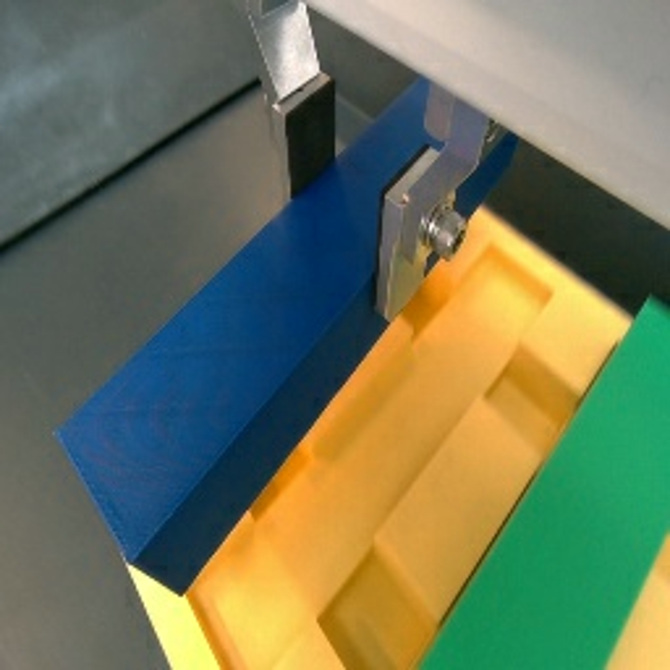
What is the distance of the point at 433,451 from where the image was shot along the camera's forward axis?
188mm

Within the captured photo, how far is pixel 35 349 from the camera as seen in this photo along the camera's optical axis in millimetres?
282

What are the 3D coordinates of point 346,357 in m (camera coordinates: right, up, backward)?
(0.007, -0.006, -0.142)

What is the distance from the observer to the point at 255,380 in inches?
4.65

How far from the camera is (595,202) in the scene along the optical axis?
266 mm

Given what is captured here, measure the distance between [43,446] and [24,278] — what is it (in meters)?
0.12

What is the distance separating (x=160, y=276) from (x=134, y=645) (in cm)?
18.6

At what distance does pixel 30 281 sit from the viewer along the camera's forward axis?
0.31 meters

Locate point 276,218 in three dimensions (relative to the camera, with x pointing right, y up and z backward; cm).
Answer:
(-1.9, 3.2, -14.8)

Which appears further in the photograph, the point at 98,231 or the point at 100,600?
the point at 98,231

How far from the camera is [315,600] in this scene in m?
0.16

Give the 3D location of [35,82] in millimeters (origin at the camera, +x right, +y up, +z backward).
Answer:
(-242, 157, -336)

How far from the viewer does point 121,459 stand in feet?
0.35

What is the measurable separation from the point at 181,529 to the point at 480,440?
0.419ft

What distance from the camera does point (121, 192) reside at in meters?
0.35

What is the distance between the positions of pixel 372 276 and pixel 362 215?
0.069 ft

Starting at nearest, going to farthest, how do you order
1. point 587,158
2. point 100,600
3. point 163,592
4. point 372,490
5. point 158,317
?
point 587,158 → point 163,592 → point 372,490 → point 100,600 → point 158,317

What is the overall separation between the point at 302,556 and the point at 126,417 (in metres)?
0.09

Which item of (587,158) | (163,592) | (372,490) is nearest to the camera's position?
(587,158)

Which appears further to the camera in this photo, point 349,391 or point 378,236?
point 349,391

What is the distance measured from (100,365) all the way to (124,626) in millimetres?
129

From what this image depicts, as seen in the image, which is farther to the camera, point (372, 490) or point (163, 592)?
point (372, 490)

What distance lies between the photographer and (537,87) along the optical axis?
0.06 m
